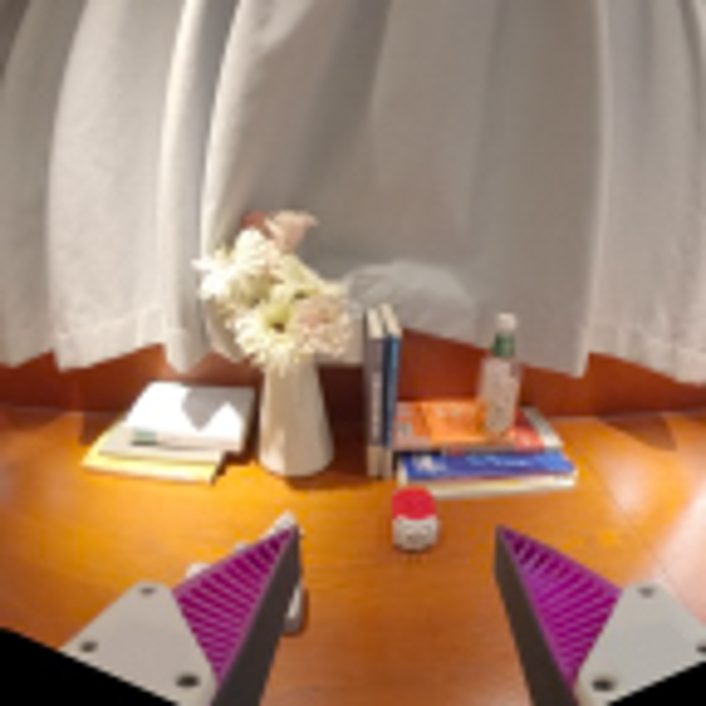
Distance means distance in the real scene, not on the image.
Query: how far is it pixel (51, 453) to pixel (654, 90)
Answer in a sentence.
Result: Measured in 3D, the distance from pixel (51, 453) to pixel (654, 90) is 1373 mm.
Query: Camera-to-pixel (654, 90) range? Answer in a sentence.
Result: Seen from the camera, pixel (654, 90) lies at a depth of 537 mm.
Query: What's the spatial distance between pixel (340, 164) and pixel (281, 482)? Answer in a sentence.
Result: Pixel (340, 164) and pixel (281, 482) are 521 mm apart.
Query: Tell me how far it is between pixel (478, 502) and pixel (527, 242). Answer in a sentence.
Result: Going straight from pixel (478, 502) to pixel (527, 242) covers 422 mm.
Query: the depth at pixel (551, 330)? Answer in a sentence.
Result: Pixel (551, 330) appears at a camera distance of 642 mm.
Query: Checking: how far is pixel (478, 502) from my camera right now? Answer in a sentence.
Result: Pixel (478, 502) lies at roughly 599 mm from the camera.
Query: How far into the scene is pixel (527, 242), counting from the camera? Answer in a sentence.
Result: The camera's distance to pixel (527, 242) comes out to 646 mm.
